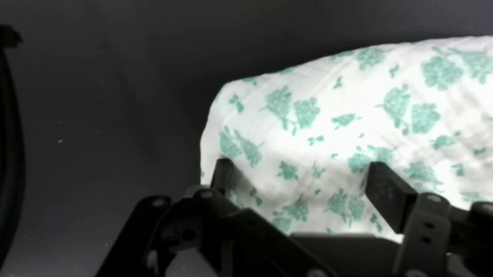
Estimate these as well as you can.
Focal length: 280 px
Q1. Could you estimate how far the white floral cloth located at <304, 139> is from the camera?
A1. 15 centimetres

